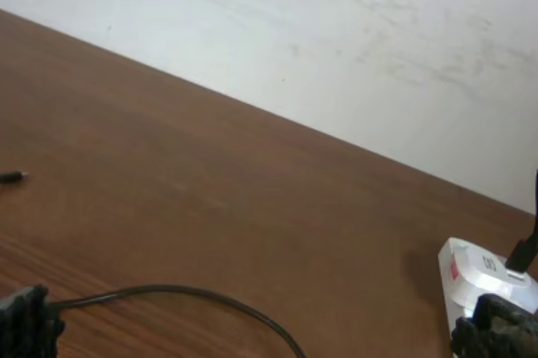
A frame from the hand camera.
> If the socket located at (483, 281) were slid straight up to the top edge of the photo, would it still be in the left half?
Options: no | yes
no
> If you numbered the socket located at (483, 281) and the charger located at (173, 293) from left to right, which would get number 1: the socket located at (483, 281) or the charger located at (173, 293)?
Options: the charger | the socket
the charger
